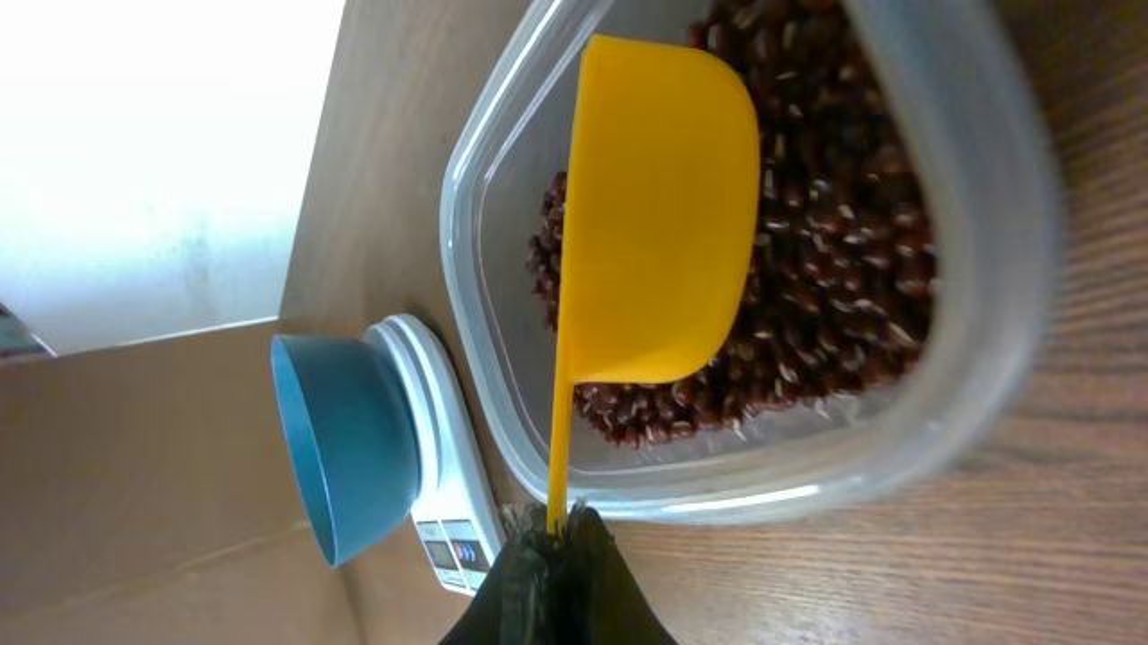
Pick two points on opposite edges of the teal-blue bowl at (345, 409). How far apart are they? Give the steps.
Physical size ≈ 14.0 cm
Opposite edges: (326, 338), (377, 539)
Apparent size = √((377 − 326)² + (539 − 338)²) = 207 px
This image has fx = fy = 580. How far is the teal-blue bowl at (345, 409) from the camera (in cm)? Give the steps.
Distance from the camera = focal length × physical size / apparent size = 580 × 14.0 / 207 = 39.2 cm
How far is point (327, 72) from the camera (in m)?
0.553
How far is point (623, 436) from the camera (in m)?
0.179
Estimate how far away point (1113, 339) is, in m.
0.117
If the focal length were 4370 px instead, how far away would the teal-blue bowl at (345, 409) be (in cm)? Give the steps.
Distance from the camera = focal length × physical size / apparent size = 4370 × 14.0 / 207 = 295.6 cm
